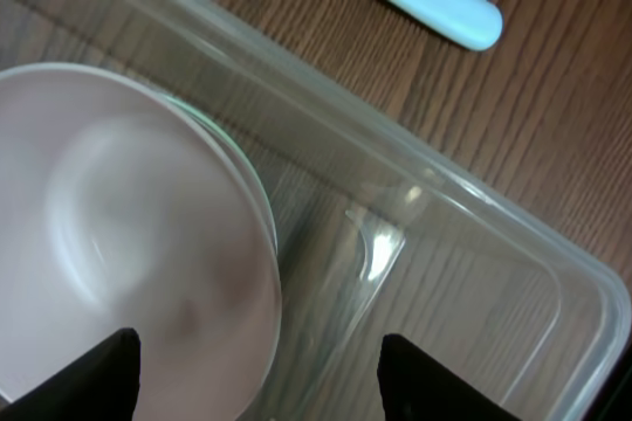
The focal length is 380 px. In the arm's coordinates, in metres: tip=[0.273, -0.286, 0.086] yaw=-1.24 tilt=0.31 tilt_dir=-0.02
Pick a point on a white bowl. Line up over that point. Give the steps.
White bowl: pixel (93, 234)
Where the gripper would land: (240, 248)
Gap right in the picture: about -0.066 m
Gap up in the picture: about 0.011 m
Picture right, in the arm's axes = (cos(yaw), sin(yaw)) = (cos(-1.24), sin(-1.24)) = (0.325, -0.946)
Picture up, in the arm's axes = (-sin(yaw), cos(yaw)) = (0.946, 0.325)
Move = gap right * picture right + gap up * picture up = -0.066 * (0.325, -0.946) + 0.011 * (0.946, 0.325) = (-0.011, 0.066) m
Target = tip + move = (0.273, -0.286) + (-0.011, 0.066) = (0.262, -0.220) m
Distance to move = sqrt((-0.011)^2 + 0.066^2) = 0.067 m
Lined up already (within 0.02 m)? 0.067 >= 0.02, so no
